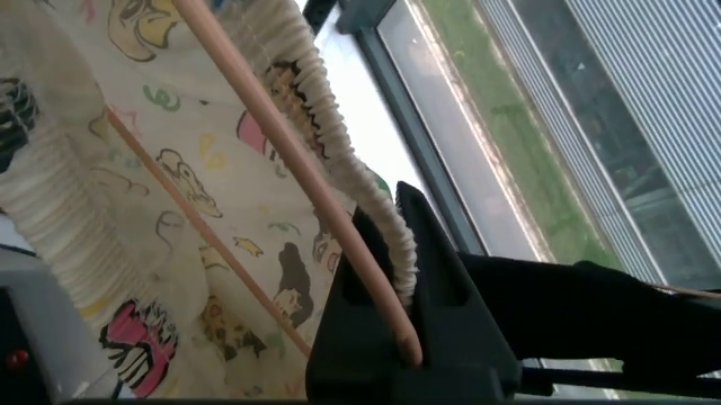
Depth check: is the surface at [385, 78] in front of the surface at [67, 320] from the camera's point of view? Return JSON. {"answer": false}
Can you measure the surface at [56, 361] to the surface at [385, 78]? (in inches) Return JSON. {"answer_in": 45.6}
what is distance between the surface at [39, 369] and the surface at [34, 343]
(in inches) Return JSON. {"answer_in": 1.7}
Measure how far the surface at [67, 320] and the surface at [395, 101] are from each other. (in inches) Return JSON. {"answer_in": 42.1}
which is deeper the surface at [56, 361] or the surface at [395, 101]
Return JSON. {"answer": "surface at [395, 101]"}
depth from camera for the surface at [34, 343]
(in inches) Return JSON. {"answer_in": 24.0}
